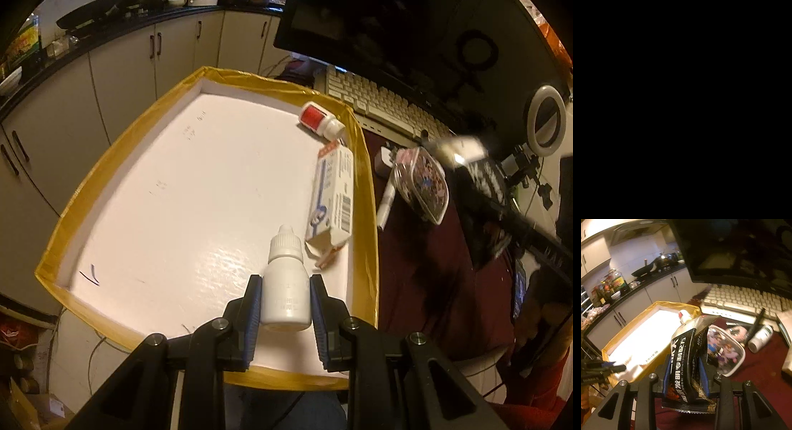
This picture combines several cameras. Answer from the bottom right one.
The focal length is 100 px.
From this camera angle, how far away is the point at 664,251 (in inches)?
43.90

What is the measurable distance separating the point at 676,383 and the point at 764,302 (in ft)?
1.06

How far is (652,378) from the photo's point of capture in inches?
2.78

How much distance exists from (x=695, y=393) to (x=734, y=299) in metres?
0.30

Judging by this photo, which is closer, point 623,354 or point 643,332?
point 623,354

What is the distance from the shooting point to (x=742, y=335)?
19.4cm

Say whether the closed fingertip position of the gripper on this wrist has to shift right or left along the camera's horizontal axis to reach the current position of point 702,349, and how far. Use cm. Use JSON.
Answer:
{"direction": "right", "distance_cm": 1.9}

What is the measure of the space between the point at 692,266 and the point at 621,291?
0.89 m

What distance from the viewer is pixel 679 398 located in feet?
0.25

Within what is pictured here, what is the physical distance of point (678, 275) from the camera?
117.5 centimetres

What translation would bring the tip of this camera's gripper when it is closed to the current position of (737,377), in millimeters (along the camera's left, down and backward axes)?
(-99, 53, -25)

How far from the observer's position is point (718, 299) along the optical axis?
1.041ft

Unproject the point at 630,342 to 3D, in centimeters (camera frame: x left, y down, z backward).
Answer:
(19.7, 6.3, -30.6)

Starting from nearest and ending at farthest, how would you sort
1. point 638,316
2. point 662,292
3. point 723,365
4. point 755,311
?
point 723,365
point 755,311
point 638,316
point 662,292

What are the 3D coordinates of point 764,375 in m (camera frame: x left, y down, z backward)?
(-0.154, 0.096, -0.130)

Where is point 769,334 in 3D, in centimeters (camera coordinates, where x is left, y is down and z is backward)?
(-18.9, 1.9, -16.7)

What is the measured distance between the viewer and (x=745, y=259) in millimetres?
228

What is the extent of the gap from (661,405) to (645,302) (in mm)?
989

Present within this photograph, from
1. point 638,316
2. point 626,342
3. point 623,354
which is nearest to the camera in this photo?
point 623,354

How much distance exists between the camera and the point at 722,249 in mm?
249

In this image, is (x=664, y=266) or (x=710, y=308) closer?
(x=710, y=308)

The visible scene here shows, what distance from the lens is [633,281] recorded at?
91.5cm

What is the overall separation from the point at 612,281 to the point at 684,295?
95.0 centimetres

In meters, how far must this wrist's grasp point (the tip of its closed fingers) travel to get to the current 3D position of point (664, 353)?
0.09

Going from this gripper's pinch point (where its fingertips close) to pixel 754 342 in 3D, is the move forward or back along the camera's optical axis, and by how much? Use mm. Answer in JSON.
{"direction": "forward", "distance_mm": 42}

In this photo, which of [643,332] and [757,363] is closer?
[757,363]

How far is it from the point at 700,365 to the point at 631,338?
1.039 feet
